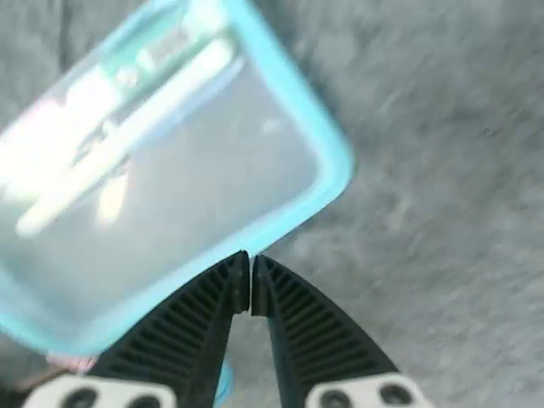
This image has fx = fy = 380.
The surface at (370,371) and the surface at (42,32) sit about 0.198 meters from each other.
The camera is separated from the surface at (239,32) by 0.179 meters.
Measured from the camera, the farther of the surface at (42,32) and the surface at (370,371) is the surface at (42,32).
